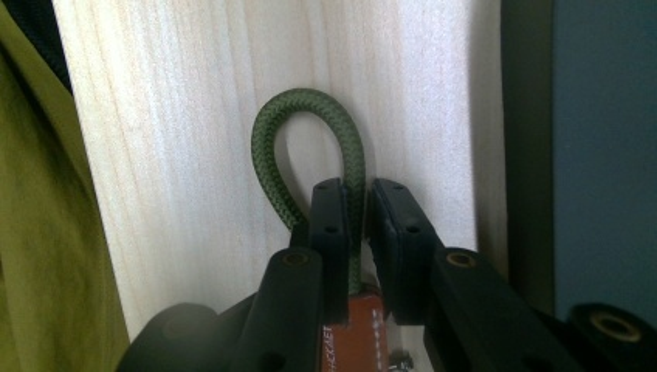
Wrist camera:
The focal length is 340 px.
Operator: Compare the depth of the surface at (502, 222) and the surface at (56, 144); which is closer to the camera?
Robot: The surface at (502, 222) is closest.
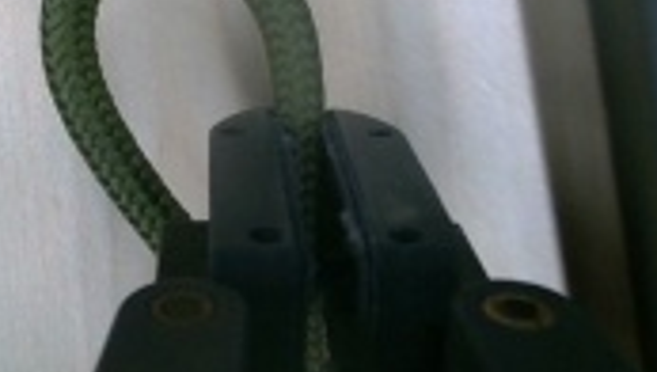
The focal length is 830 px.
Operator: Compare the depth of the surface at (210, 39) and the surface at (153, 191); which is closer to the camera?
Robot: The surface at (153, 191) is closest.
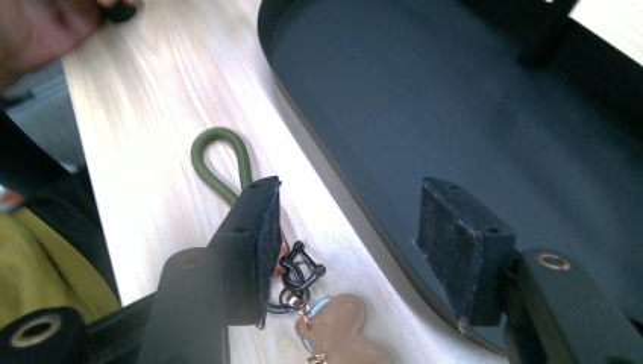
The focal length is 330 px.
Operator: Compare the depth of the surface at (560, 310) and the surface at (552, 155); which is closer to the camera?
Robot: The surface at (560, 310) is closest.
